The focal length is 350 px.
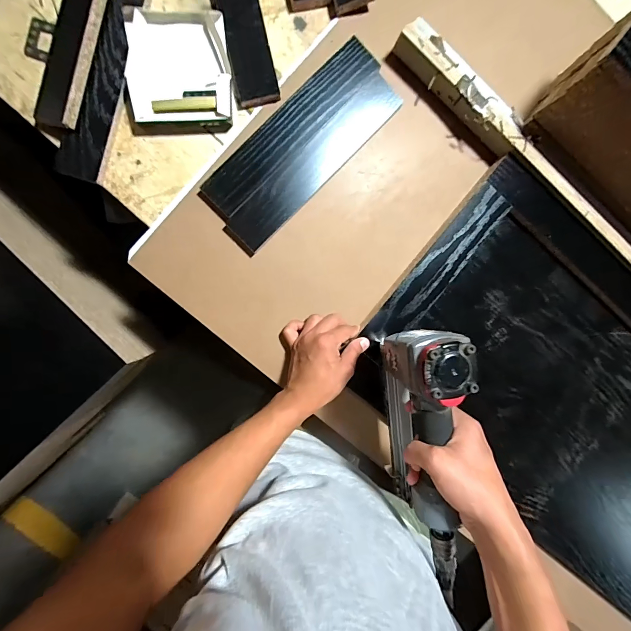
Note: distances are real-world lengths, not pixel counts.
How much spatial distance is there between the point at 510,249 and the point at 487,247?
36 mm

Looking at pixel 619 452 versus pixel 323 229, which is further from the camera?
pixel 619 452

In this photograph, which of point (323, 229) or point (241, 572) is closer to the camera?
point (241, 572)

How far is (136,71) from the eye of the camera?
43.2 cm

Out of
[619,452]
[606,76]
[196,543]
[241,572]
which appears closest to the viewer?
[241,572]

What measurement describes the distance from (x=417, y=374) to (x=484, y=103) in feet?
1.311

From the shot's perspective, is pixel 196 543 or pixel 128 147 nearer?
pixel 196 543

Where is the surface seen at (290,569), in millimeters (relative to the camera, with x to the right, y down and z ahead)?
(-20, 196, 267)

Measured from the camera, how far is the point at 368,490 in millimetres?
417

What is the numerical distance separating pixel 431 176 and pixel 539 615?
0.499 metres

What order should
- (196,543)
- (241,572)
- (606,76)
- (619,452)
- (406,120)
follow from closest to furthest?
(241,572) < (196,543) < (606,76) < (406,120) < (619,452)

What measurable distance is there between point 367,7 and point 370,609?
2.234 feet

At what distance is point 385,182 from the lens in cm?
50.6

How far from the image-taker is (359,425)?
516 mm

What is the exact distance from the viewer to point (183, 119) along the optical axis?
0.462 metres

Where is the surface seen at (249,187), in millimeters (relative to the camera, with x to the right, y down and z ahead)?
(-89, -171, 462)

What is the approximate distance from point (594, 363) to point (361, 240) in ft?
1.342

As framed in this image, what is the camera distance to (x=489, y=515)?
294mm

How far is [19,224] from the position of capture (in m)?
0.664

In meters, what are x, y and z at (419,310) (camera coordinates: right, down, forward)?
(0.148, -0.006, 0.489)

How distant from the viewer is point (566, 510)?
0.539 metres

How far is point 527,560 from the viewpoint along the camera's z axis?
28.0 cm

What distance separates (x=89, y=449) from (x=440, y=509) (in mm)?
1308
